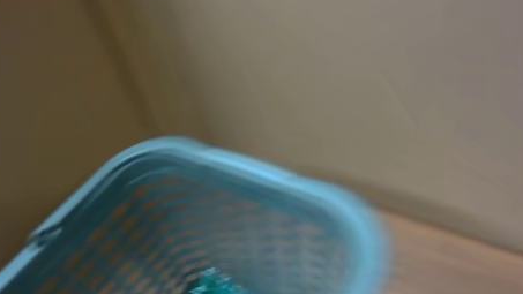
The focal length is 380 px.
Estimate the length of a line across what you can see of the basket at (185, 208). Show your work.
Actual size ≈ 33.8 cm
Edge pixels: (7, 265), (385, 267)
Apparent size = √((385 − 7)² + (267 − 265)²) = 378 px
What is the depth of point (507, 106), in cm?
39.3
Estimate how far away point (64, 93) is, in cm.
53.5
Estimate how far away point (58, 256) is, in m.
0.38
